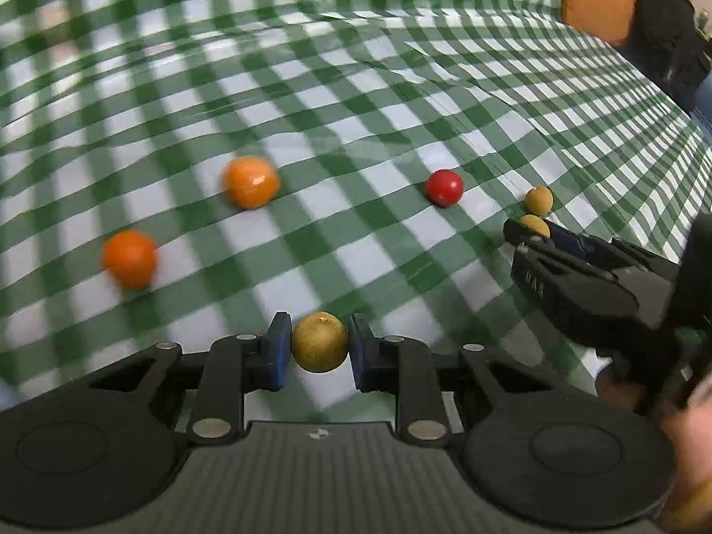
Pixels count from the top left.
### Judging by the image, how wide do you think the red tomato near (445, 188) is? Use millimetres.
roughly 31 millimetres

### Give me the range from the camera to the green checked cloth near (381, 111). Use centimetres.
roughly 33.4 centimetres

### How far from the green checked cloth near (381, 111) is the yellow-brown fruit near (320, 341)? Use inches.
roughly 10.5 inches

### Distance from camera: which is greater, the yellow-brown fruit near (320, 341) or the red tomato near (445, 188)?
the red tomato

